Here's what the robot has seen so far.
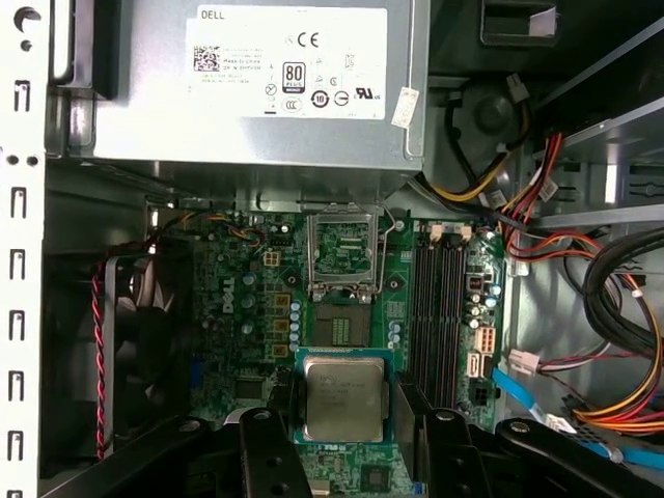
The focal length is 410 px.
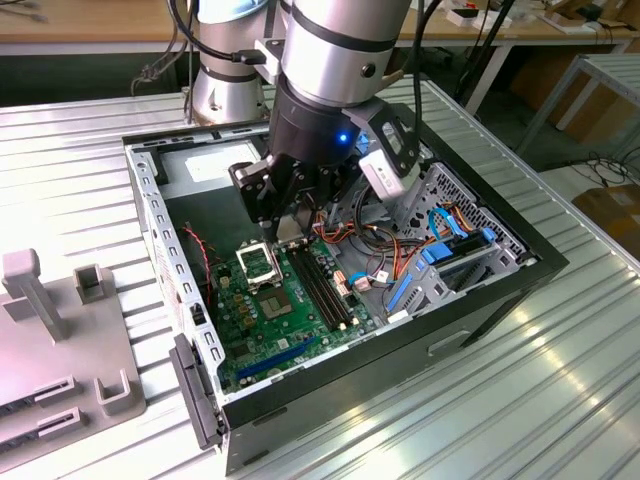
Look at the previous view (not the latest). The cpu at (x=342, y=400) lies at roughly 16 centimeters from the camera.
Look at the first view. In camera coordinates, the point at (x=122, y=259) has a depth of 17 centimeters.
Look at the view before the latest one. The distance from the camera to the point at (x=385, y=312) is 30 centimeters.
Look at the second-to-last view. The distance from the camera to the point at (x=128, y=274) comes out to 17 centimeters.
